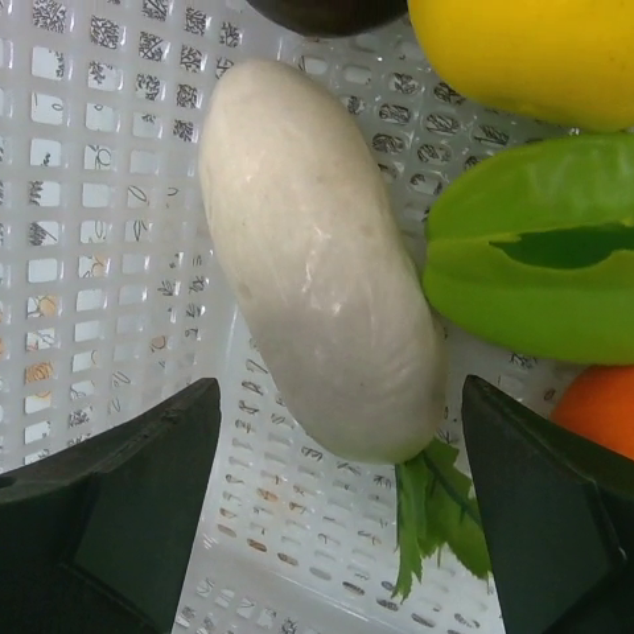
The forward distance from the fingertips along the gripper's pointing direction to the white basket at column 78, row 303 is 0.6 inches.
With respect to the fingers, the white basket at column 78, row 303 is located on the left.
